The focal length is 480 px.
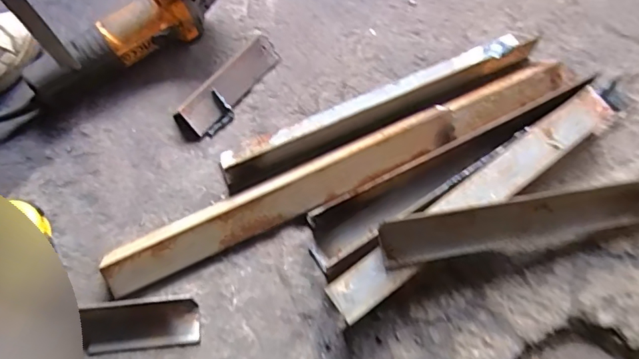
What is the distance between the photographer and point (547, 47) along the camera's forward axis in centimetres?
60.5

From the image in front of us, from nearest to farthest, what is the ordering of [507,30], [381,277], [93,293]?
[381,277], [93,293], [507,30]

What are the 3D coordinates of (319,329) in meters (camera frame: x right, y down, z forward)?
(0.000, 0.145, 0.471)

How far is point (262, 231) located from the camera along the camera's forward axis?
1.673 feet

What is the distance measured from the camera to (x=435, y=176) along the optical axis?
494mm

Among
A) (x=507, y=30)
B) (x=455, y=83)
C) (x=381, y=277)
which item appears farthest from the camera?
(x=507, y=30)

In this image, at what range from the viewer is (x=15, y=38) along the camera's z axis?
61.6cm

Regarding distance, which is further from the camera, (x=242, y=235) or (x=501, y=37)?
(x=501, y=37)

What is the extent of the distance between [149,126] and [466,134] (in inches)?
14.41

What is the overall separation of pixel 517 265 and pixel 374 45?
0.31 m

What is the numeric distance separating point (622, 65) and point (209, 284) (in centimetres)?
55.0

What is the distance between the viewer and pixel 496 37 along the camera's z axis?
23.96 inches

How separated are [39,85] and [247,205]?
0.29 m

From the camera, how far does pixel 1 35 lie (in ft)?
2.02

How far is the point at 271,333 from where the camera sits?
47.2 cm

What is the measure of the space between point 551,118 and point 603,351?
0.23m

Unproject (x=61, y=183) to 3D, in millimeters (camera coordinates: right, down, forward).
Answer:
(-297, 4, 557)

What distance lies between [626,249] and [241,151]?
41.5 cm

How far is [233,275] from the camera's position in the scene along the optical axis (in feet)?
1.63

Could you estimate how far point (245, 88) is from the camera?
1.929ft

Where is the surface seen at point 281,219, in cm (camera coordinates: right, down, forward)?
(-4.0, 4.1, 50.5)

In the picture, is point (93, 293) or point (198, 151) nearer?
point (93, 293)

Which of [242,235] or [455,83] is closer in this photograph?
[242,235]
